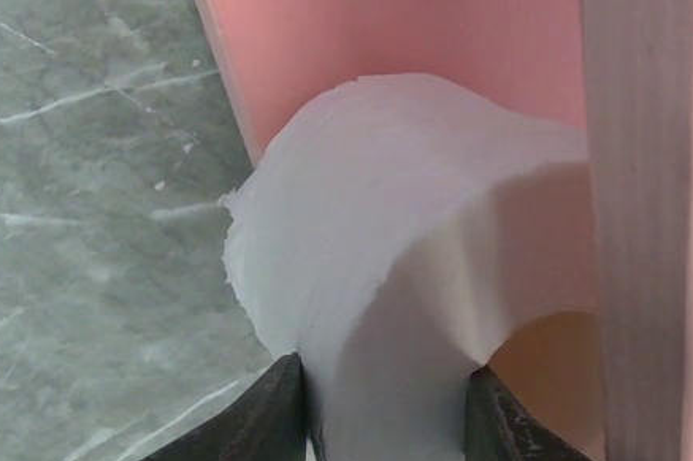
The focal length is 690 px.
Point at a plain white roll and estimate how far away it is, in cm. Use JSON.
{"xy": [409, 243], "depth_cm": 11.8}
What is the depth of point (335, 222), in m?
0.14
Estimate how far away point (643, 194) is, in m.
0.07
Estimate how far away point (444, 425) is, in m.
0.14
